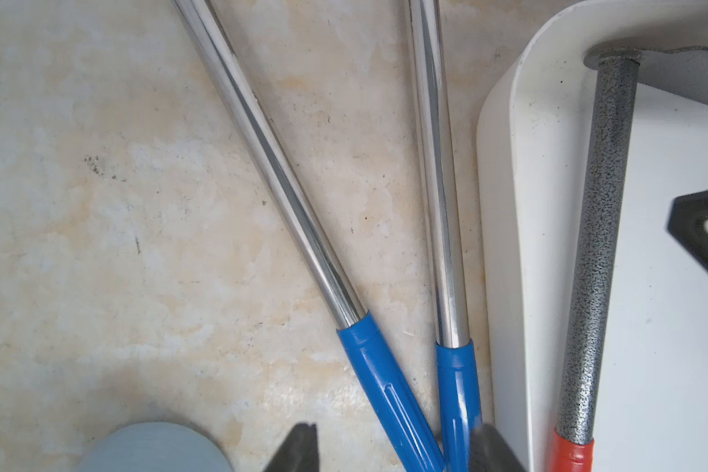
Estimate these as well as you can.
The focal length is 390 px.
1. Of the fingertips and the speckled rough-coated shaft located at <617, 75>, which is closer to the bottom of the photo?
the fingertips
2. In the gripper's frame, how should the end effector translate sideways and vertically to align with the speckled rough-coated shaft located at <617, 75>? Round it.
14 centimeters right, 5 centimeters up
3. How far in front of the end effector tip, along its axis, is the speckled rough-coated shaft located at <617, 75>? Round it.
17 centimeters
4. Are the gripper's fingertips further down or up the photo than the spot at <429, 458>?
up
